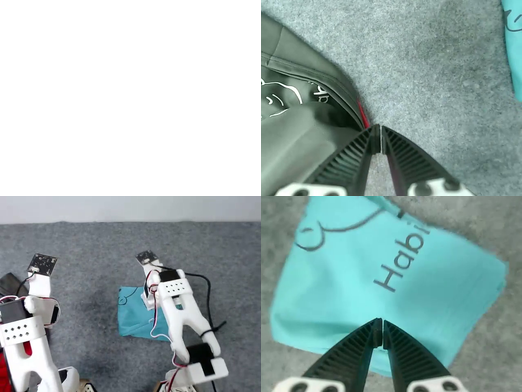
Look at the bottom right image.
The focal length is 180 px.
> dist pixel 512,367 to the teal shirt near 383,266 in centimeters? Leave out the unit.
18.1
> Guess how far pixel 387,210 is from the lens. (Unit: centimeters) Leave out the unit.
14.6
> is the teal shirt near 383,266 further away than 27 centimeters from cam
no
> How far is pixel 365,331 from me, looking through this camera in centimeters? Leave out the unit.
11.7
